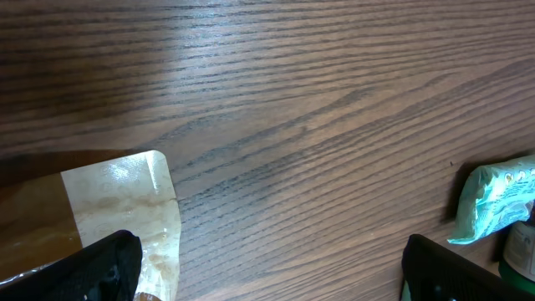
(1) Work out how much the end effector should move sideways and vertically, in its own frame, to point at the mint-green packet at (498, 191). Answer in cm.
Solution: Move 19.5 centimeters right and 5.8 centimeters down.
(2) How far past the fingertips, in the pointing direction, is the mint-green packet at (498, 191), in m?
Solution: 0.118 meters from the fingertips.
